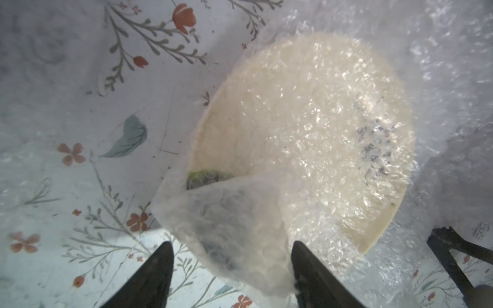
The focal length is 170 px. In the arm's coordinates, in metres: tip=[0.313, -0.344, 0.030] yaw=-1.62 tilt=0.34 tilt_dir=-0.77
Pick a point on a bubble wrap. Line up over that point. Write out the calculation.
Bubble wrap: at (319, 141)
Going straight down, the gripper lands at: (227, 226)
Offset right in the image ≈ 0.062 m
Offset up in the image ≈ 0.052 m
Image right, in the arm's axes = (cos(yaw), sin(yaw)) = (cos(-1.62), sin(-1.62)) = (-0.049, -0.999)
Image up, in the arm's axes = (-sin(yaw), cos(yaw)) = (0.999, -0.049)
Move = offset right × image right + offset up × image up = 0.062 × (-0.049, -0.999) + 0.052 × (0.999, -0.049) = (0.049, -0.064) m
Goal = tip + move = (0.313, -0.344) + (0.049, -0.064) = (0.362, -0.408) m
Length of the move = √(0.049² + (-0.064)²) = 0.081 m
Lined up before moving (within 0.02 m)? 0.081 ≥ 0.02, so no
